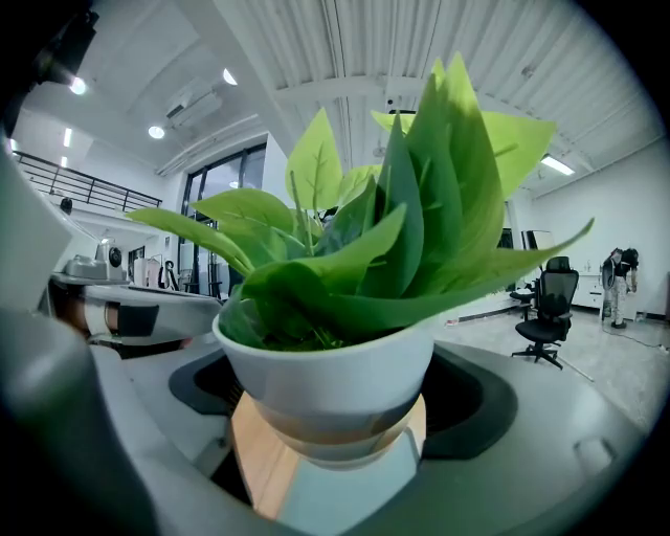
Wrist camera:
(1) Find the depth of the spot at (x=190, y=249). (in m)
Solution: The camera is 3.83 meters from the spot at (x=190, y=249).
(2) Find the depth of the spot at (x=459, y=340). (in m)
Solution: The camera is 1.93 meters from the spot at (x=459, y=340).
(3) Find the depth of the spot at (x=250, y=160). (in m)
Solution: The camera is 3.63 meters from the spot at (x=250, y=160).
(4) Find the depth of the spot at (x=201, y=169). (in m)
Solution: The camera is 3.95 meters from the spot at (x=201, y=169).
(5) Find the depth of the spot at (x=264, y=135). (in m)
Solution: The camera is 3.28 meters from the spot at (x=264, y=135).
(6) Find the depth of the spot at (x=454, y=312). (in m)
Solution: The camera is 2.23 meters from the spot at (x=454, y=312).
